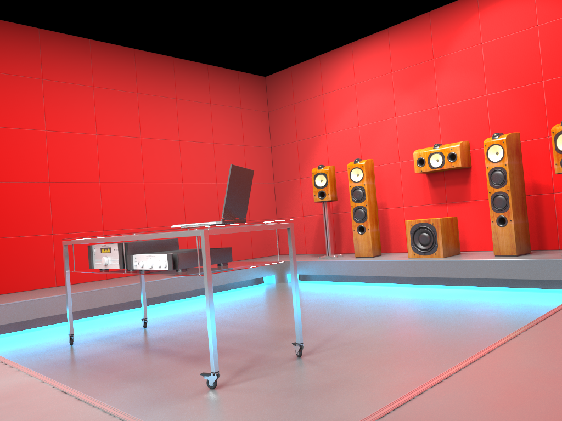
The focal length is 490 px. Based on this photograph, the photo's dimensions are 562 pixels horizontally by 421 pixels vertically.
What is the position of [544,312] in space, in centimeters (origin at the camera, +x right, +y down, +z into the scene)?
(161, 63, 299)

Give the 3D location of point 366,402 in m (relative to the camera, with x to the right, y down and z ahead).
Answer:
(0.31, 0.70, 1.77)

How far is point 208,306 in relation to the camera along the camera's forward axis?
6.71 feet

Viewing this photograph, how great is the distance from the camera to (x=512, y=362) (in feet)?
4.31

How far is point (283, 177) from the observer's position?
6.64 m

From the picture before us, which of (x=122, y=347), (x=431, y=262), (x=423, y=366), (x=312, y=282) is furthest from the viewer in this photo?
(x=312, y=282)

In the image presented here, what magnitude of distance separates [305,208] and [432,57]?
2402 mm

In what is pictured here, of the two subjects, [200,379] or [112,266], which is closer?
[200,379]

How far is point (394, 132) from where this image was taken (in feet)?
17.7

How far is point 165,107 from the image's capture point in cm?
563

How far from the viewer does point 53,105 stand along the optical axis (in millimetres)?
4741

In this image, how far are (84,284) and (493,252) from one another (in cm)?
387

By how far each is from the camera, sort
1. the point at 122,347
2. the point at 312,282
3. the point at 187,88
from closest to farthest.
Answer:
the point at 122,347 < the point at 312,282 < the point at 187,88

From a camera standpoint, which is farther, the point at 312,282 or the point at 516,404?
the point at 312,282

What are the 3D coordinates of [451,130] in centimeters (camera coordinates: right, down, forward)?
(173, -81, 493)

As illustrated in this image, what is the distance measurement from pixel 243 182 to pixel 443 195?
3.12 meters

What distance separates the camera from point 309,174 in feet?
20.7

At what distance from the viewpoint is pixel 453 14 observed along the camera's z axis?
4.87 m

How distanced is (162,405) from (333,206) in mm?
4358

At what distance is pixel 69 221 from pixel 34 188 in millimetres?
441

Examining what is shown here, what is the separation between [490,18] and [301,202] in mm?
3025

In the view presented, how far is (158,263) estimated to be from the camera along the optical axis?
93.7 inches

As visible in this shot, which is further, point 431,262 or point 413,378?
point 431,262
